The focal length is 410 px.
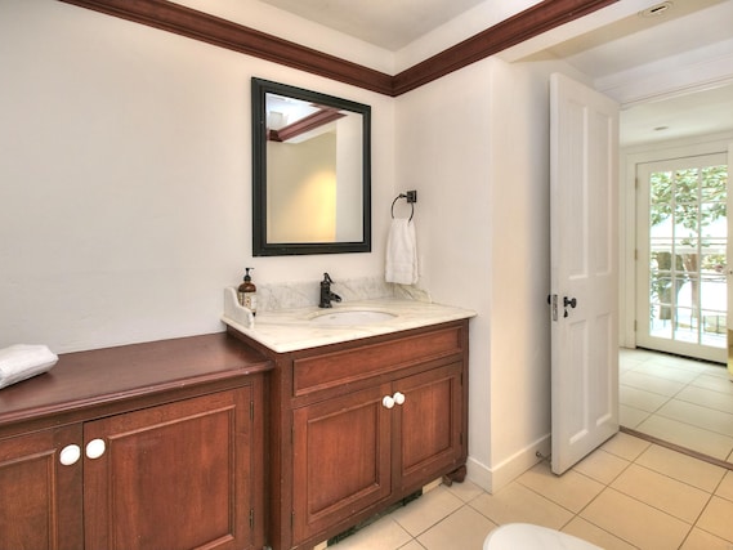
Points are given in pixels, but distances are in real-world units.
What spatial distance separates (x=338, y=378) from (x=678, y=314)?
4252 millimetres

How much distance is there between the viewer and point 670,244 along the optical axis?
14.0 ft

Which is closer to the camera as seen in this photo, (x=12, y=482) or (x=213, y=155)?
(x=12, y=482)

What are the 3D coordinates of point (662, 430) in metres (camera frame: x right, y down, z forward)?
(1.90, 1.00, 2.67)

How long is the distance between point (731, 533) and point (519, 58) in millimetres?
2285

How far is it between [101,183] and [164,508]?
122cm

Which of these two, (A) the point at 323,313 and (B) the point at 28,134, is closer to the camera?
(B) the point at 28,134

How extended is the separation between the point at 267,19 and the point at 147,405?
71.0 inches

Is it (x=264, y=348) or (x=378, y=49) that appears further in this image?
(x=378, y=49)

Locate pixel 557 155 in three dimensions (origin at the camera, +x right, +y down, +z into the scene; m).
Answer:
(0.96, -0.60, 2.09)

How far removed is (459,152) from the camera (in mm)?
2114

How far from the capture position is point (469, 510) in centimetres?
190

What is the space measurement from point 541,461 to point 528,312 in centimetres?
85

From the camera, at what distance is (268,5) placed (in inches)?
77.9

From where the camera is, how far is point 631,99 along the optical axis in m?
2.52

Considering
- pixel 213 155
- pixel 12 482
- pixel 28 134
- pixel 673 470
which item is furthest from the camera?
pixel 673 470

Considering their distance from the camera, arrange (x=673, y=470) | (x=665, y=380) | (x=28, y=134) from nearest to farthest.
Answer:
(x=28, y=134), (x=673, y=470), (x=665, y=380)

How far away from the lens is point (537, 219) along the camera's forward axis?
225cm

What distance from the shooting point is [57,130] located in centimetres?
152

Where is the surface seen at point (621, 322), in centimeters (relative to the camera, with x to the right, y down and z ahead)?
(285, 53, 464)

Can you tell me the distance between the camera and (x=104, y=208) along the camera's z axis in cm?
162

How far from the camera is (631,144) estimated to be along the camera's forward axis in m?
4.40

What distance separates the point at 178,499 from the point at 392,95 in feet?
7.57
